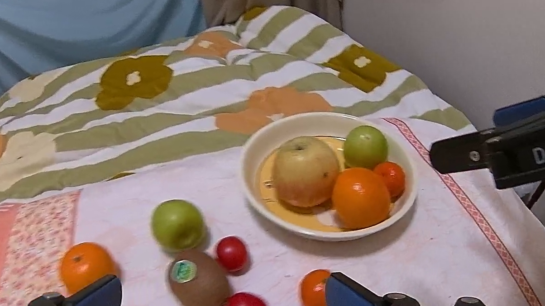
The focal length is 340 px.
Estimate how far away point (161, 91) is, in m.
0.900
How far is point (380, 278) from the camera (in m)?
0.287
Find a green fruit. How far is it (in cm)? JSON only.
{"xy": [365, 145], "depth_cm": 34.1}
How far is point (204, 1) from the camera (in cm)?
122.6
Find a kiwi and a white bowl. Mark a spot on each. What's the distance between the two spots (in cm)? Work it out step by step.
Kiwi: pixel (197, 280), depth ~ 27.5 cm
White bowl: pixel (265, 141), depth ~ 40.8 cm
Difference across the image ~ 15.7 cm
Depth difference = 40.8 - 27.5 = 13.3 cm
Distance = sqrt(difference across the image**2 + depth difference**2) = sqrt(15.7**2 + 13.3**2) = 20.6 cm
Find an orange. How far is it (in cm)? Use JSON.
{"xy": [360, 196], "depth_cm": 29.0}
